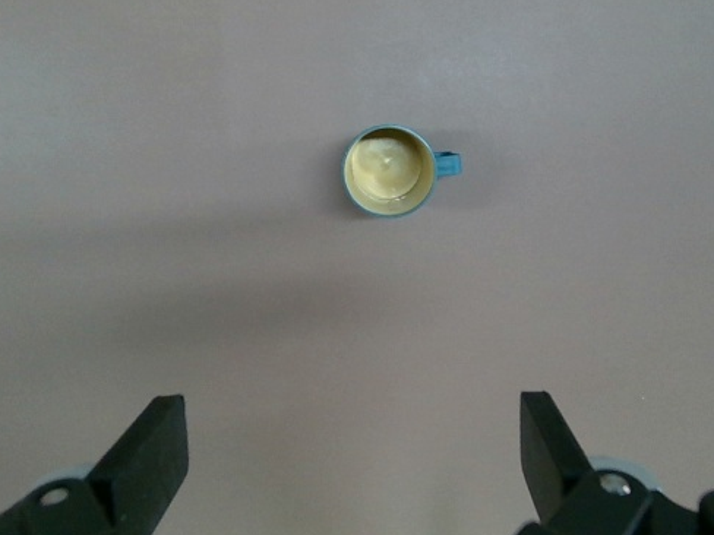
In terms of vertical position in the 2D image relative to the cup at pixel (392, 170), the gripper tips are further down.
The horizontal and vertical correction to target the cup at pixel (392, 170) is 16 millimetres right and 37 millimetres up.
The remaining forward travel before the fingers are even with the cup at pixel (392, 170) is 412 millimetres.
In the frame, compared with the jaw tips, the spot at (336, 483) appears lower.
